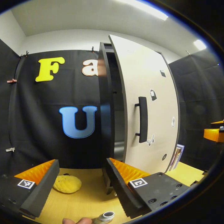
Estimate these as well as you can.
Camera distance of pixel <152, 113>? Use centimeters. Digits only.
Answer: 42.1
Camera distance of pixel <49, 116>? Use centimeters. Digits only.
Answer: 69.5
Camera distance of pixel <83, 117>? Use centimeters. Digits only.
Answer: 78.6
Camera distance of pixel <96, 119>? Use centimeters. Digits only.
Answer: 81.6
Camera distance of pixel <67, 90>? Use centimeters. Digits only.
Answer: 76.8
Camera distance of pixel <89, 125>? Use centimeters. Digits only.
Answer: 79.4
